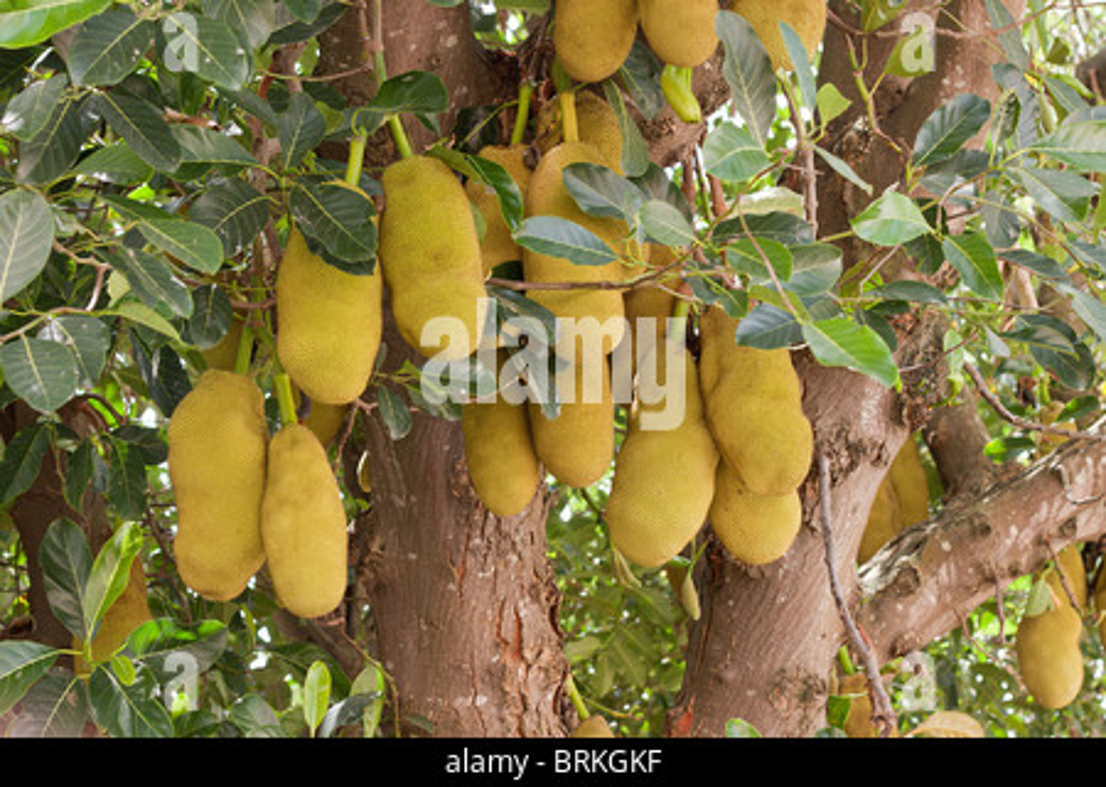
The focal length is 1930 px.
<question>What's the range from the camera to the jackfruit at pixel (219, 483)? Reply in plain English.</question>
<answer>9.3 feet.</answer>
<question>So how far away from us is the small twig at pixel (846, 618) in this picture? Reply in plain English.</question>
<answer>10.5 feet from the camera.</answer>
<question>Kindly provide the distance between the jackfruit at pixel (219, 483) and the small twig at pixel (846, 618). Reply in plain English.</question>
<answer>It comes to 3.5 feet.</answer>
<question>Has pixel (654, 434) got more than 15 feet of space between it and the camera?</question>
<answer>No</answer>
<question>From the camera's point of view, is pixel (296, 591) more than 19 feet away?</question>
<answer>No</answer>
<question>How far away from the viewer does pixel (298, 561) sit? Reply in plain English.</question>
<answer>It's 9.0 feet away.</answer>
